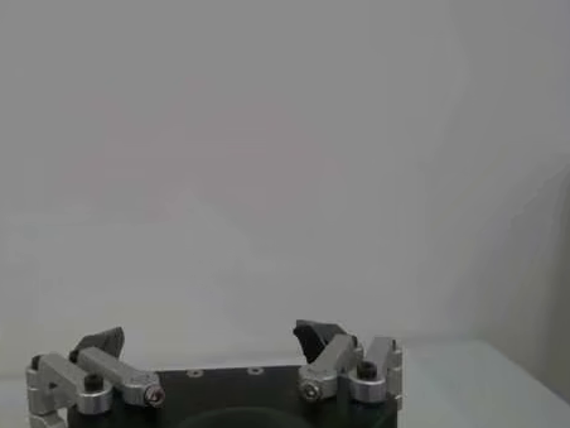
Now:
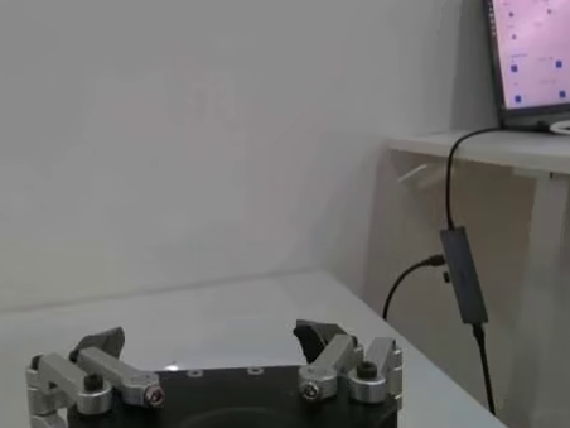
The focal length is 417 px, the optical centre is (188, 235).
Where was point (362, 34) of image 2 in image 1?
[539, 16]
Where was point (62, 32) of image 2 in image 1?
[140, 48]
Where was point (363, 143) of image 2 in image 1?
[537, 165]
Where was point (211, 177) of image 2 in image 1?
[321, 215]
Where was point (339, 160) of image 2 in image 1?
[500, 190]
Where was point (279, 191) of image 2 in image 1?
[413, 231]
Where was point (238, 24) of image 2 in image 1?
[359, 20]
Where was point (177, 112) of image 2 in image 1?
[278, 136]
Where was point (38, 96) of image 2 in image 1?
[113, 125]
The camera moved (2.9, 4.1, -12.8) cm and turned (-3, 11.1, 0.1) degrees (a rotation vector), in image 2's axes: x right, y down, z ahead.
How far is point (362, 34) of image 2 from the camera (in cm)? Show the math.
In image 1: (539, 16)
Lens distortion: small
Without the rotation = (539, 16) rotated by (3, -11.1, -0.1) degrees = (426, 17)
Parallax in x = 426 − 362 = 64 px
Pixels from centre = 426 − 188 = 238 px
Depth = (focal length × move right − pixels from centre × move ahead) / parallax = (417 × 2.9 − 238 × (-12.8)) / 64 = (1209.3 − (-3046.4)) / 64 = 4255.7 / 64 = 66.5 cm
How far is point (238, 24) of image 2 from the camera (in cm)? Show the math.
In image 1: (359, 20)
Lens distortion: small
Without the rotation = (359, 20) rotated by (3, -11.1, -0.1) degrees = (274, 5)
Parallax in x = 274 − 238 = 36 px
Pixels from centre = 274 − 188 = 86 px
Depth = (focal length × move right − pixels from centre × move ahead) / parallax = (417 × 2.9 − 86 × (-12.8)) / 36 = (1209.3 − (-1100.8)) / 36 = 2310.1 / 36 = 64.2 cm
